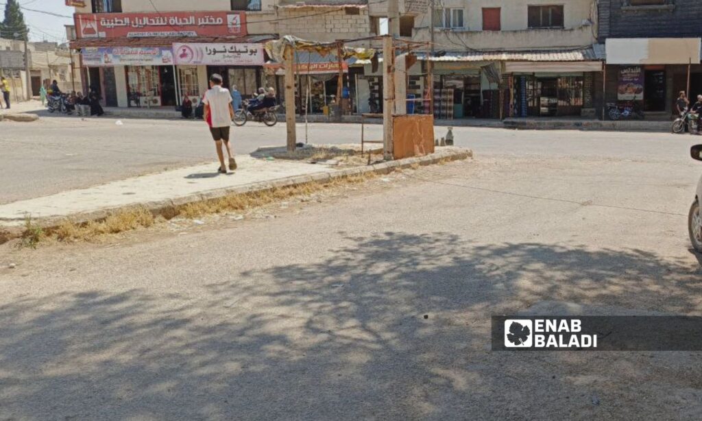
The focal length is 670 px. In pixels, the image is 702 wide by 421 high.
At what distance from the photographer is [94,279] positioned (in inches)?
231

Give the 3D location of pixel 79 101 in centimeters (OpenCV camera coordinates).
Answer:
(-1392, -558, 3459)

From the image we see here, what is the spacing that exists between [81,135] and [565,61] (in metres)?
21.0

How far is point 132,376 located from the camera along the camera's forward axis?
3.81 meters

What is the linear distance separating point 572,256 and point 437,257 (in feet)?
4.28

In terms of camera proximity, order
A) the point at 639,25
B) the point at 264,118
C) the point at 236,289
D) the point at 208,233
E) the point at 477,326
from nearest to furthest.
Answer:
1. the point at 477,326
2. the point at 236,289
3. the point at 208,233
4. the point at 264,118
5. the point at 639,25

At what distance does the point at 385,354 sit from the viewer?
163 inches

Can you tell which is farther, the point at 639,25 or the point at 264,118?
the point at 639,25

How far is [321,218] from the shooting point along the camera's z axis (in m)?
8.76

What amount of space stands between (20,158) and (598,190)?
11230mm

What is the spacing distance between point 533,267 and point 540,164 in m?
9.04

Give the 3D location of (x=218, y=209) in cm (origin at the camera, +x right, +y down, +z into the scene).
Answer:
(-178, -1, 905)

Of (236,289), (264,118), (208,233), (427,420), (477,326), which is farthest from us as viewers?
(264,118)

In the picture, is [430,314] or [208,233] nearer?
[430,314]

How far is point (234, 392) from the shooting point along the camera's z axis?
11.8ft

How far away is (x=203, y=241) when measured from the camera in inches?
291

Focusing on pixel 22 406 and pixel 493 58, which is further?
pixel 493 58

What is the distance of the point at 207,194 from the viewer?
30.3 ft

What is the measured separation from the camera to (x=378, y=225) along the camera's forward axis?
8219mm

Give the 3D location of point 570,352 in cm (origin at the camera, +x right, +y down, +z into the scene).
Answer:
(136, 88, 416)

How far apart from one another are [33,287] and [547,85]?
3202 cm

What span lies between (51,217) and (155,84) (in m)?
32.3

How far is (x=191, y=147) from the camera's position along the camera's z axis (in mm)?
16359
